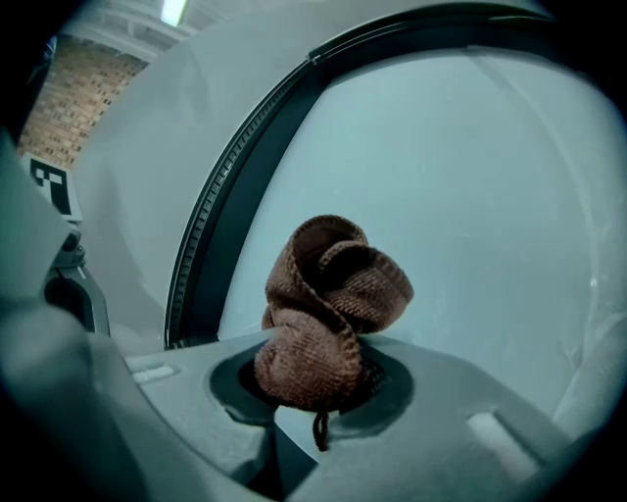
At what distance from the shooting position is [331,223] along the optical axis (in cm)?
8.1

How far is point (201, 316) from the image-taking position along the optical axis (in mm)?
210

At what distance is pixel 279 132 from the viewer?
0.822 ft

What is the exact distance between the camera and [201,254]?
7.89 inches

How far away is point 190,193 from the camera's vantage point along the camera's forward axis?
0.23 m

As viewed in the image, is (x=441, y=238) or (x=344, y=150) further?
(x=344, y=150)

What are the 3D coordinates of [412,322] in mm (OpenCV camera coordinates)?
(64, 47, 81)

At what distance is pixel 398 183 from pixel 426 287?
0.293 ft

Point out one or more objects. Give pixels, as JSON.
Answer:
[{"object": "crumpled brown knitted cloth", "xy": [328, 313]}]

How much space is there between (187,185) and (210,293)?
21.4 centimetres

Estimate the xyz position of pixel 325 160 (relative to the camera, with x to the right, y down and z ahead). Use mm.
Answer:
(16, -124, 186)

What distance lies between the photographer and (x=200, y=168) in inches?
9.21

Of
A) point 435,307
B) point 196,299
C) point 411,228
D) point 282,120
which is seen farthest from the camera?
point 282,120

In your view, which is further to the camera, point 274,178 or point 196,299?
point 274,178

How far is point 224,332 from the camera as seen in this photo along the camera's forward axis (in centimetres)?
21.6

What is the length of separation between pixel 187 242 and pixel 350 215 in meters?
0.23

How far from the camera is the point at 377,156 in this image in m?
0.14

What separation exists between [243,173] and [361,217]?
21.6 centimetres
